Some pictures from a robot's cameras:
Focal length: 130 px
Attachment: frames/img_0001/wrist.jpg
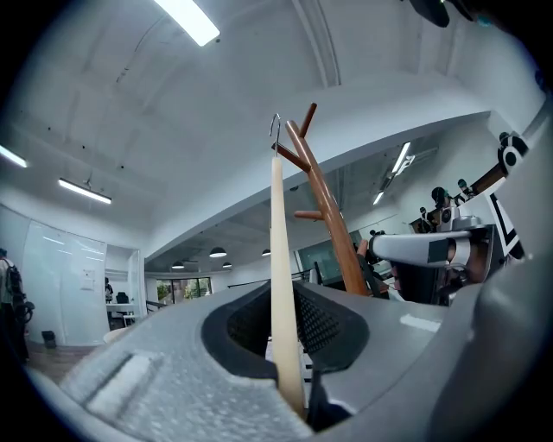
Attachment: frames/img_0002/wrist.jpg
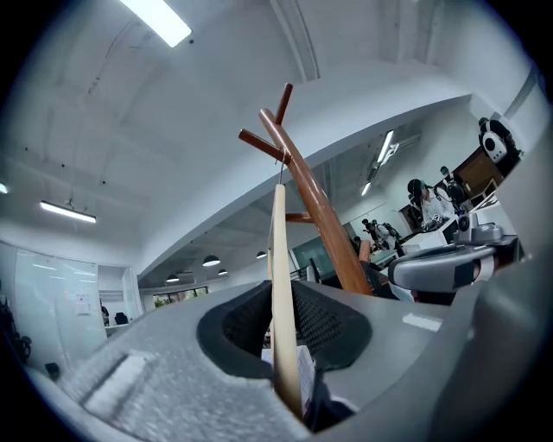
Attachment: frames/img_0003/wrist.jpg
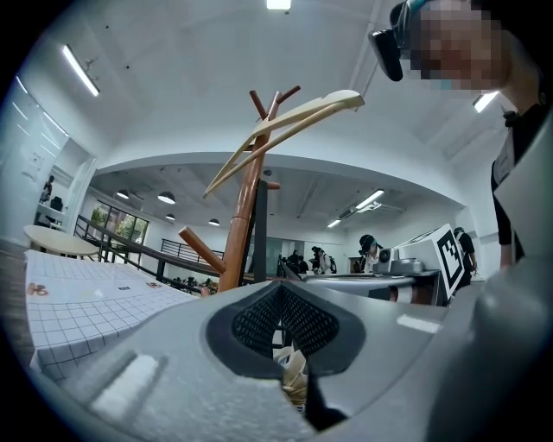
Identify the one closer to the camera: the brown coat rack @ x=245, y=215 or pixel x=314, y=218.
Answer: The brown coat rack @ x=245, y=215.
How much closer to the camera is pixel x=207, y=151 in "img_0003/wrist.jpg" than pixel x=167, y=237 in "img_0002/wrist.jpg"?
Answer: 0.46 m.
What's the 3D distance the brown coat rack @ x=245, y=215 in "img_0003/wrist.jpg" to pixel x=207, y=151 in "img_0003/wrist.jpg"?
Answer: 1.48 m.
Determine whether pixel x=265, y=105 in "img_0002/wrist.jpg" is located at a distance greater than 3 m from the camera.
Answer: No.
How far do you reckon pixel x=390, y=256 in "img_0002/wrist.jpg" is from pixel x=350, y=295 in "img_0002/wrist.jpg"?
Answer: 3.02 m.
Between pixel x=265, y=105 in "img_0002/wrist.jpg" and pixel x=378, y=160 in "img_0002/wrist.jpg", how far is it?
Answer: 3.25 m.
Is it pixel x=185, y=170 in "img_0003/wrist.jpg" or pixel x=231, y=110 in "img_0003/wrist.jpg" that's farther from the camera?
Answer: Pixel x=185, y=170 in "img_0003/wrist.jpg".
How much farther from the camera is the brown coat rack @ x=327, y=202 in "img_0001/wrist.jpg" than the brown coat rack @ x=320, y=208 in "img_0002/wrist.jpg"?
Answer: 0.06 m.
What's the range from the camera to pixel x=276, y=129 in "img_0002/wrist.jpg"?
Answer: 0.23 m.
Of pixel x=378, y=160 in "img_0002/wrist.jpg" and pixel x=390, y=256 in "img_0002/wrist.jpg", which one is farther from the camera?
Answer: Pixel x=378, y=160 in "img_0002/wrist.jpg".
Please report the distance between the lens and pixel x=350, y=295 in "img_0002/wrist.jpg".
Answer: 0.07 m.
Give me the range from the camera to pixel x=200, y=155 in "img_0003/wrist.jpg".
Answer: 1.31 m.
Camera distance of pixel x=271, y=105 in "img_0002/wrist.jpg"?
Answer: 1.41 m.
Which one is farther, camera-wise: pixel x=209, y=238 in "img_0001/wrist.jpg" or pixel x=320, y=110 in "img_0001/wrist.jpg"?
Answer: Pixel x=209, y=238 in "img_0001/wrist.jpg".
